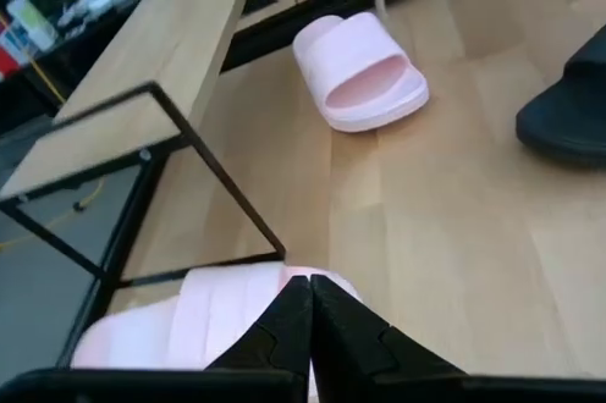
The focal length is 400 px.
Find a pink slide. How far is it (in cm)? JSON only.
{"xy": [365, 83], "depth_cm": 38.7}
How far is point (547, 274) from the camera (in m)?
0.236
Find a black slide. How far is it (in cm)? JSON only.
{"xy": [589, 123], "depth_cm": 25.7}
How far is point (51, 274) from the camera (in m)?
2.244
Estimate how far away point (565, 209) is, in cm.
25.5
